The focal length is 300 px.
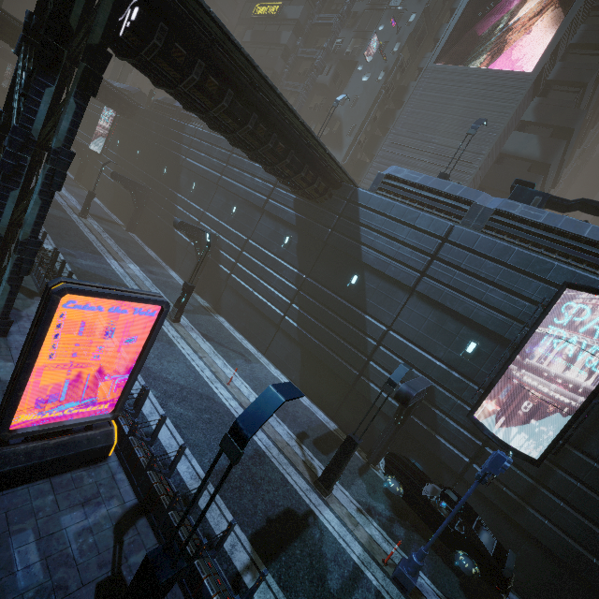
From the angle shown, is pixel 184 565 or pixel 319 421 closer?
pixel 184 565

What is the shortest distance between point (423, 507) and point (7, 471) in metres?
12.6

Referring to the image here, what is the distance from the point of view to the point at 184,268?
25609mm

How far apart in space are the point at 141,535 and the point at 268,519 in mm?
3592

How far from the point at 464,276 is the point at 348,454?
9.33 m

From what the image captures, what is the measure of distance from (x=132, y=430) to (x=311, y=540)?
629 centimetres

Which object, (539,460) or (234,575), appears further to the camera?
(539,460)

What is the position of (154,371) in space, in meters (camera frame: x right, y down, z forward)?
(-6.11, 3.03, 12.66)

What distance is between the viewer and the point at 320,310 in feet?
57.9

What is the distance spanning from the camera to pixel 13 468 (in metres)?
6.30

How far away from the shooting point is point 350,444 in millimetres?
10766

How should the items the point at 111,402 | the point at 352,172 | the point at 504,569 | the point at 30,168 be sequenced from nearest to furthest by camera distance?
1. the point at 111,402
2. the point at 504,569
3. the point at 30,168
4. the point at 352,172

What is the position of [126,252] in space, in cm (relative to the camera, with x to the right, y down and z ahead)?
(-1413, -387, 2452)

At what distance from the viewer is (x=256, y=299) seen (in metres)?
20.4

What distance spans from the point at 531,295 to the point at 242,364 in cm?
1421

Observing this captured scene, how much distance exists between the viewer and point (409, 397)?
11.0 m

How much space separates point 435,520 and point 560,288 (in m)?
9.94

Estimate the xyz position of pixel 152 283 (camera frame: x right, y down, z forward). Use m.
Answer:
(-10.47, -1.16, 21.28)

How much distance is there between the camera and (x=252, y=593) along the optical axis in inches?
254

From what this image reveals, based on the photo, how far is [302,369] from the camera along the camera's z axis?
59.1 ft

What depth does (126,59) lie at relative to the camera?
32.0 ft

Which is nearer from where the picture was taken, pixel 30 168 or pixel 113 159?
pixel 30 168

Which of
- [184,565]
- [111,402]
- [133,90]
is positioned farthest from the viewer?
[133,90]
